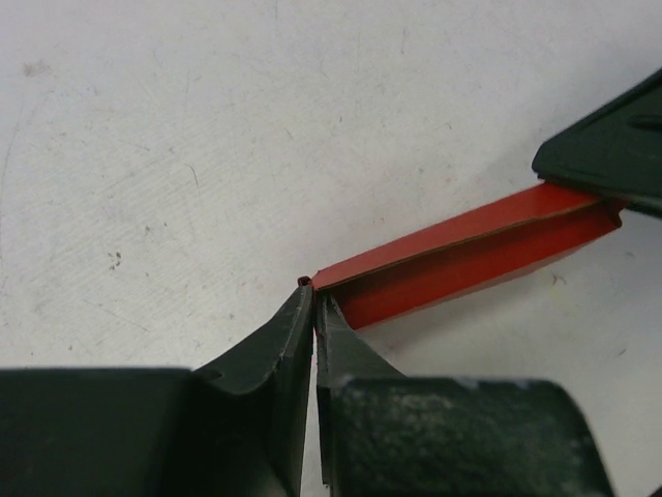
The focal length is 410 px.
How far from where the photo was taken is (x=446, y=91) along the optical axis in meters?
0.268

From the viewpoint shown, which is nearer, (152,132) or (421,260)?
(421,260)

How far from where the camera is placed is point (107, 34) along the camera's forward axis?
0.299 metres

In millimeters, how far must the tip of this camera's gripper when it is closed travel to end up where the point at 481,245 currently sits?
68

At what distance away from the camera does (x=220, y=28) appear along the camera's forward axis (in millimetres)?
295

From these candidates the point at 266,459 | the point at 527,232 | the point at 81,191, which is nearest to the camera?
the point at 266,459

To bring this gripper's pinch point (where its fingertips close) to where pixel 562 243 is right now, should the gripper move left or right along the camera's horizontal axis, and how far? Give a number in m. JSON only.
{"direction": "right", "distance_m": 0.094}

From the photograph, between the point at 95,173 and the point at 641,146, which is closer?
the point at 641,146

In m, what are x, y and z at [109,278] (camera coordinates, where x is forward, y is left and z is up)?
(0.242, 0.132, -0.015)

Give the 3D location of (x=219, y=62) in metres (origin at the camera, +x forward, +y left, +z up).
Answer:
(0.285, 0.077, 0.134)

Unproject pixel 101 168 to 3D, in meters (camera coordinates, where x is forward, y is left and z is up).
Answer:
(0.265, 0.149, 0.056)

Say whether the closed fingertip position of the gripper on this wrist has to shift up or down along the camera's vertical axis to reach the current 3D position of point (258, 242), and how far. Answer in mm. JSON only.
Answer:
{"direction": "up", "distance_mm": 23}

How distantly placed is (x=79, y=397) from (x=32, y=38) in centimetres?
37.9

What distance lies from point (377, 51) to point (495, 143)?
0.104 meters

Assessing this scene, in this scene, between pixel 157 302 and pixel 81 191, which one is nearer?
pixel 157 302

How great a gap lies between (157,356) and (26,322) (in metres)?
0.085

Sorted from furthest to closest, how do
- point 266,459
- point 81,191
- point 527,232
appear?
point 81,191 → point 527,232 → point 266,459

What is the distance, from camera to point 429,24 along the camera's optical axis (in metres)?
0.285

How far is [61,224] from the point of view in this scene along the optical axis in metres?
0.254

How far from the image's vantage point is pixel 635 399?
207 millimetres

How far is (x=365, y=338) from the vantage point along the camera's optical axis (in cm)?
22.3

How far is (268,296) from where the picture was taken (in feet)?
0.766

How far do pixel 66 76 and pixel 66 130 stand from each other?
47 millimetres

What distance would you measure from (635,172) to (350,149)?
0.524ft

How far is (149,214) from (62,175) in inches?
2.76

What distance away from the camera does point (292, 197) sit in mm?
251

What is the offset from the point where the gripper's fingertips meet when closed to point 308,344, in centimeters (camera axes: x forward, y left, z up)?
(-2.8, 0.1, -1.0)
